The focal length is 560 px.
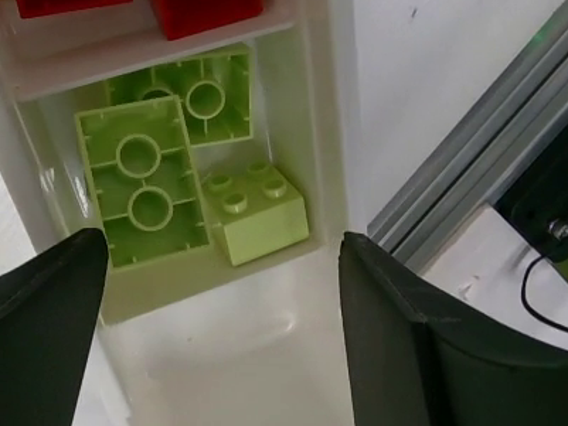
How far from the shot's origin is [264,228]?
20.4 centimetres

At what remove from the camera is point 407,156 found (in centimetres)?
26.1

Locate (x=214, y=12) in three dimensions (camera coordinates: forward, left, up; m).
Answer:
(0.164, 0.021, 0.061)

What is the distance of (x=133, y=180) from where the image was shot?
0.552 feet

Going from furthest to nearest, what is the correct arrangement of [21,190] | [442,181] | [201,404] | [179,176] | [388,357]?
1. [442,181]
2. [201,404]
3. [179,176]
4. [21,190]
5. [388,357]

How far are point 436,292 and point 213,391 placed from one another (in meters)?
0.18

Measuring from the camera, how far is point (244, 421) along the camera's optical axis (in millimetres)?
250

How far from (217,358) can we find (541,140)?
0.20 metres

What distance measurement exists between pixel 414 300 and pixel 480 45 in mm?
184

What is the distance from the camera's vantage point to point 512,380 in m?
0.05

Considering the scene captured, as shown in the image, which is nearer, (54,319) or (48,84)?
(54,319)

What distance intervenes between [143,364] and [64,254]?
148 mm

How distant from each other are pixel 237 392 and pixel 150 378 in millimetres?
40

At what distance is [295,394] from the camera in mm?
257

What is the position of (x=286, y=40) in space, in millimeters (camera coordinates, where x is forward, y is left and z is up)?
(176, -1, 55)

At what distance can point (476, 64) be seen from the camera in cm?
25.0

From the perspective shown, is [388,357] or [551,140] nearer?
[388,357]

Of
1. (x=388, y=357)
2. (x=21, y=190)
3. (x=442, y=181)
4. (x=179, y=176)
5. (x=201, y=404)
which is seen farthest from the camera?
(x=442, y=181)

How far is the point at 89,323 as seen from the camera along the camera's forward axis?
0.445ft

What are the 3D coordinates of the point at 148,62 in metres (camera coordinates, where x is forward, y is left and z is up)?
(0.154, 0.039, 0.043)

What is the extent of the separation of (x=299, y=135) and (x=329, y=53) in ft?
0.14

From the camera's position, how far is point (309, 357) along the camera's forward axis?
269mm
